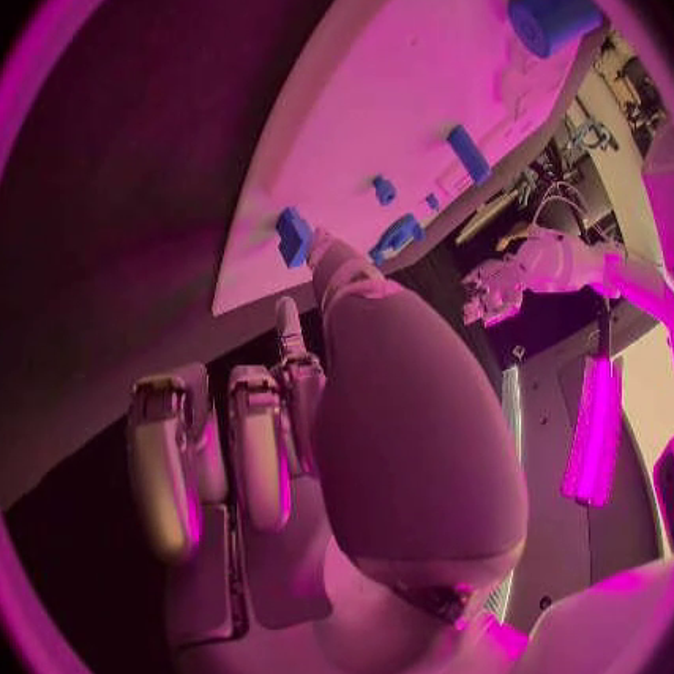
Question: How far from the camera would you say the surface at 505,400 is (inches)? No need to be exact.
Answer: 76

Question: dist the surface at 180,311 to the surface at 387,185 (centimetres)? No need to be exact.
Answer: 16

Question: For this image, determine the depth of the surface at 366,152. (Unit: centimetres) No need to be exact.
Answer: 10

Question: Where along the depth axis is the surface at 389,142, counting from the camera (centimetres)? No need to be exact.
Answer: 10

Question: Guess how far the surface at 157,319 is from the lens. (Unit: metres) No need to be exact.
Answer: 0.12

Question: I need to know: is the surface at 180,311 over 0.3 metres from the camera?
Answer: No.

